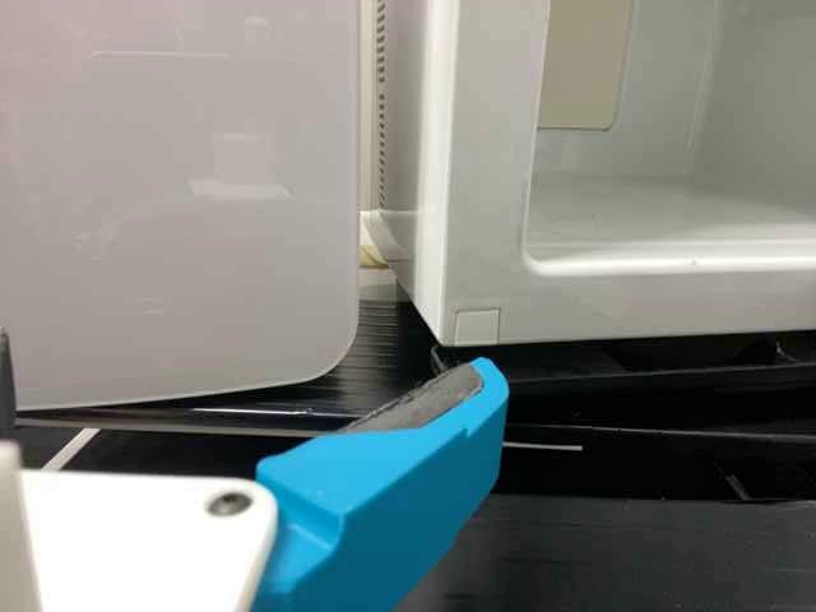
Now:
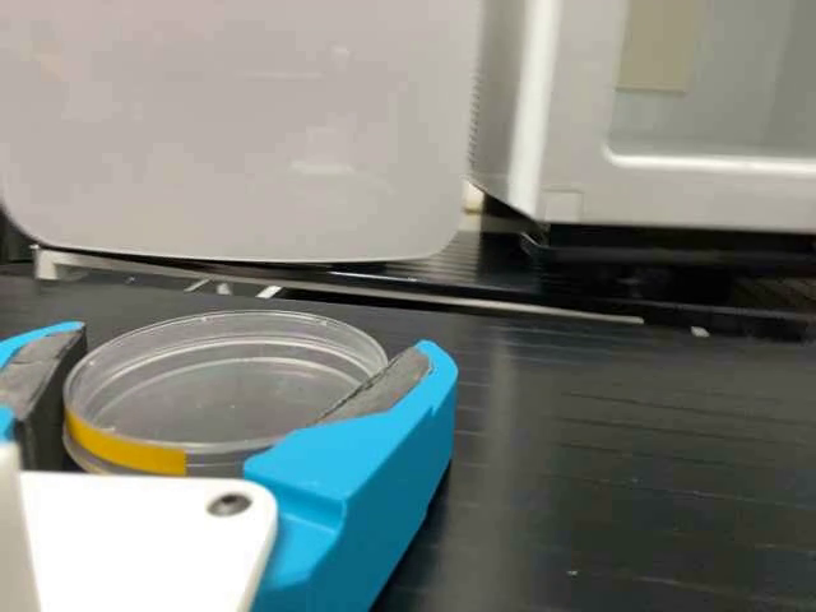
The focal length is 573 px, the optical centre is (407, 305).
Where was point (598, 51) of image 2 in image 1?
[505, 142]
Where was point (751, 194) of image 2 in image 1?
[697, 296]
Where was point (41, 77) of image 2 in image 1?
out of view
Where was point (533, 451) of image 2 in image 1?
out of view
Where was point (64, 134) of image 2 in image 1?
out of view
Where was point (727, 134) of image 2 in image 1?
[654, 172]
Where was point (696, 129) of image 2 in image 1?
[622, 168]
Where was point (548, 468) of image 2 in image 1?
out of view
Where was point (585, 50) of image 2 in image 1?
[489, 141]
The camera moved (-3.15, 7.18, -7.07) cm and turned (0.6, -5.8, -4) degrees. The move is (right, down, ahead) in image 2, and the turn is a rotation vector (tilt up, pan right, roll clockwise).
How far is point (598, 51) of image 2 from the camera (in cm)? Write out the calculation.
In image 1: (505, 142)
Lens distortion: small
Corrected for the turn = (505, 142) rotated by (-0.6, 5.8, 4) degrees = (577, 154)
Disparity in y = 154 − 51 = 103 px
Pixels from centre = 154 − 305 = -151 px
Depth = (focal length × move down − pixels from centre × move ahead) ÷ disparity = (573 × 7.18 − (-151) × (-7.07)) ÷ 103 = (4114.14 − 1067.57) ÷ 103 = 3046.57 ÷ 103 = 29.6 cm
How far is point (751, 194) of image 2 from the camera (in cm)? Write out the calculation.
In image 1: (697, 296)
Lens distortion: small
Corrected for the turn = (697, 296) rotated by (-0.6, 5.8, 4) degrees = (774, 325)
Disparity in y = 325 − 194 = 131 px
Pixels from centre = 325 − 305 = 20 px
Depth = (focal length × move down − pixels from centre × move ahead) ÷ disparity = (573 × 7.18 − 20 × (-7.07)) ÷ 131 = (4114.14 − (-141.4)) ÷ 131 = 4255.54 ÷ 131 = 32.5 cm
